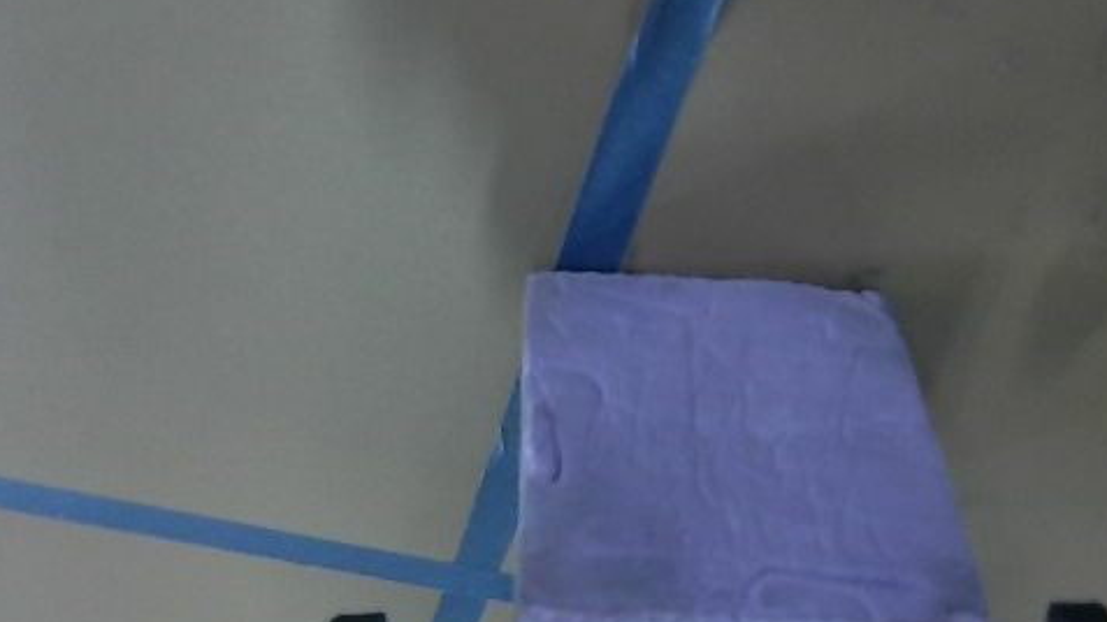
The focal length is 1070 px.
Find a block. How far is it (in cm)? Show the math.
Location: (736, 500)
Edges: (519, 536), (969, 547)
Apparent size = √((969 − 519)² + (547 − 536)²) = 450 px
Real size ≈ 5.7 cm
Distance = focal length × real size ÷ apparent size = 1070 × 5.7 ÷ 450 = 13.6 cm
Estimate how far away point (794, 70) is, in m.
0.15
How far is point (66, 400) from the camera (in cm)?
19.3
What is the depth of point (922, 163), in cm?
16.2
